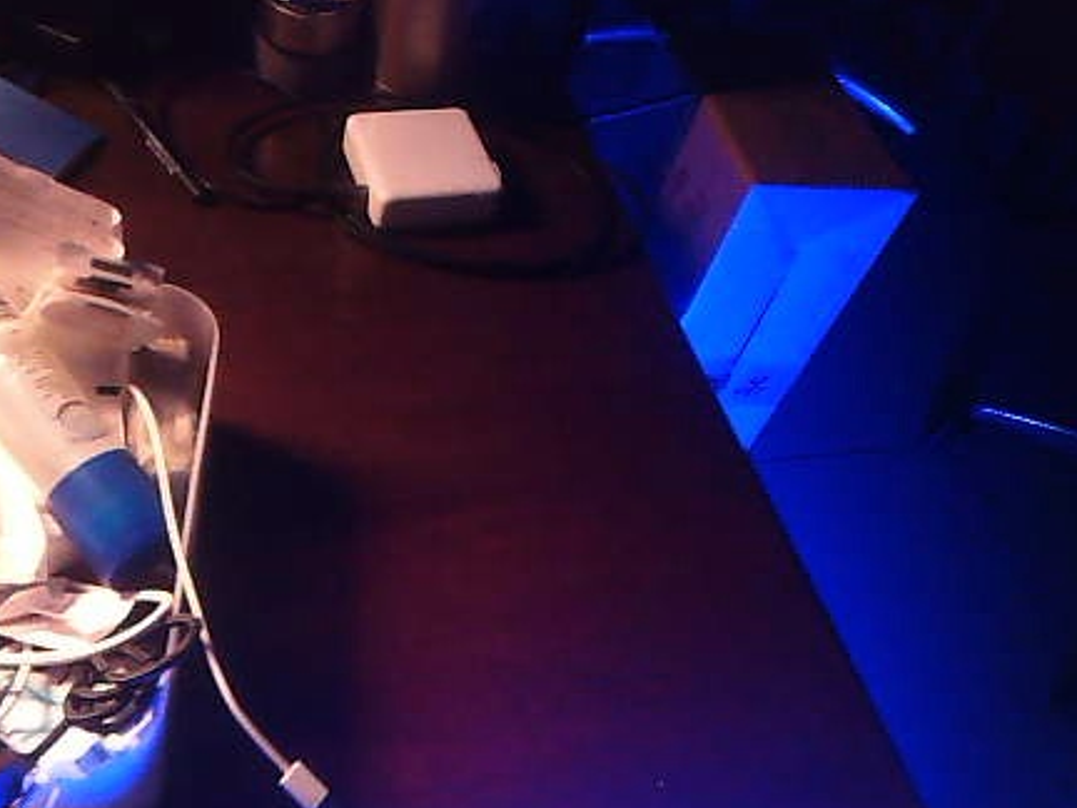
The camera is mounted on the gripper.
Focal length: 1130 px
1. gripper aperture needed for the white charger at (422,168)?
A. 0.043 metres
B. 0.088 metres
B
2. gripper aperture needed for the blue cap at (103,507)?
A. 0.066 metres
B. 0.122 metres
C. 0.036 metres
C
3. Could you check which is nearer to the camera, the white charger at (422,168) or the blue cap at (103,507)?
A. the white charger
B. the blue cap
B
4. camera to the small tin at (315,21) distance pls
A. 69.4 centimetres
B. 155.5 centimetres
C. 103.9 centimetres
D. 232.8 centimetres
A
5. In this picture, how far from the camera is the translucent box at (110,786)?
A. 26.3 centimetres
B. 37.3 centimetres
B
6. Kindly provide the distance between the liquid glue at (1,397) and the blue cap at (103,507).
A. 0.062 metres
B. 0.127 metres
A
